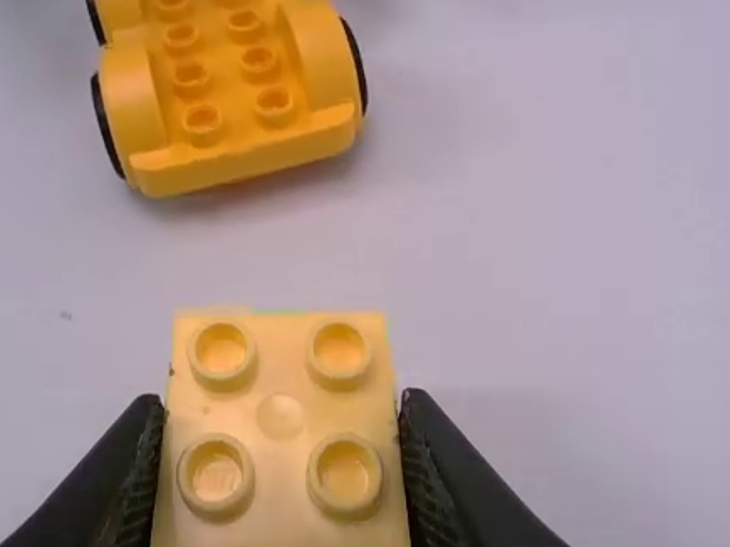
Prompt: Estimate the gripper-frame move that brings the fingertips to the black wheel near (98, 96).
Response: Left: 42 mm / up: 27 mm / forward: 72 mm.

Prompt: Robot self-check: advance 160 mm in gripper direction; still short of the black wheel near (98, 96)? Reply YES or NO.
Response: NO.

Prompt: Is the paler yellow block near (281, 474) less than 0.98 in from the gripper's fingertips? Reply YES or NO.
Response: YES.

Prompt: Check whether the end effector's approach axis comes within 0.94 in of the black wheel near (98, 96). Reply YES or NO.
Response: NO.

